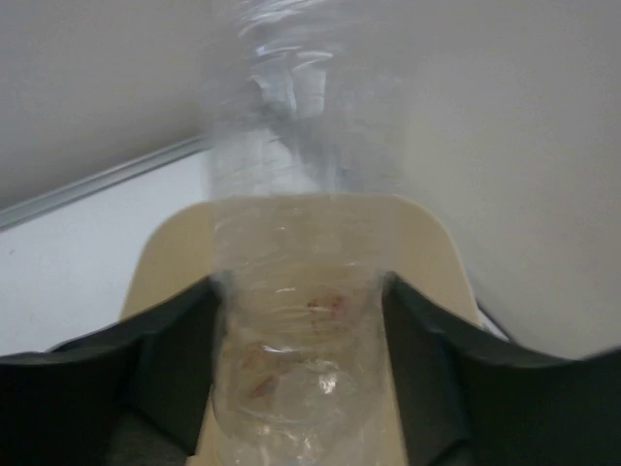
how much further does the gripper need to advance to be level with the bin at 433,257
7.2 centimetres.
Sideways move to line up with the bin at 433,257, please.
8.3 centimetres right, more or less.
